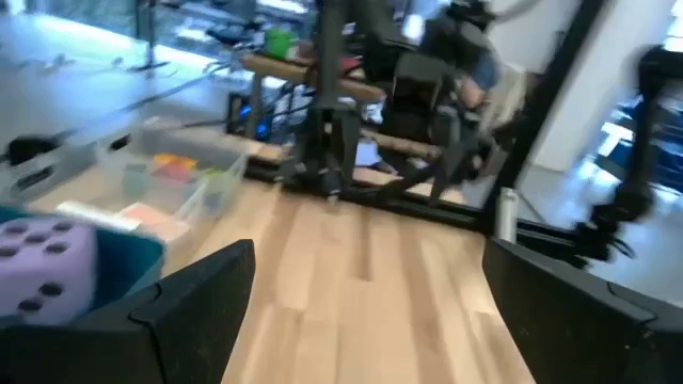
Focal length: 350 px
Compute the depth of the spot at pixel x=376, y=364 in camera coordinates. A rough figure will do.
~37 cm

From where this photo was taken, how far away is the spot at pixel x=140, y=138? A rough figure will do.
~59 cm

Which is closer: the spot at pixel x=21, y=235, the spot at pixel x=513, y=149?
the spot at pixel x=21, y=235

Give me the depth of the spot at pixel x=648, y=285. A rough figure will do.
~229 cm

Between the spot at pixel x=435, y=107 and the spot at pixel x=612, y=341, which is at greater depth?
the spot at pixel x=435, y=107

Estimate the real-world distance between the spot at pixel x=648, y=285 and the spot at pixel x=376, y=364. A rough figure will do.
~281 cm

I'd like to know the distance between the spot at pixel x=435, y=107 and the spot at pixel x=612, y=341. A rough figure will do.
~31 cm

